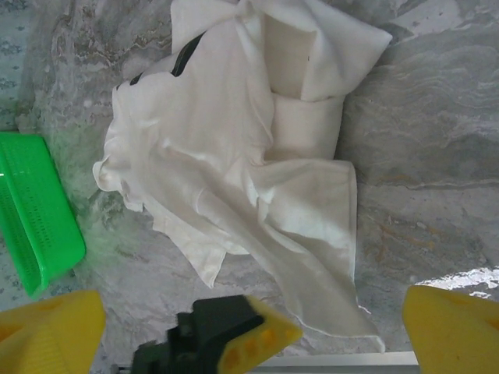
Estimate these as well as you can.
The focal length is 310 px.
Input: Tell me the along-axis distance from the gripper's tips to the white cloth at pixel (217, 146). (Unit: m)
Output: 0.195 metres
Input: Lateral shift needed to align the end effector with the white cloth (m)?
Output: left by 0.030 metres
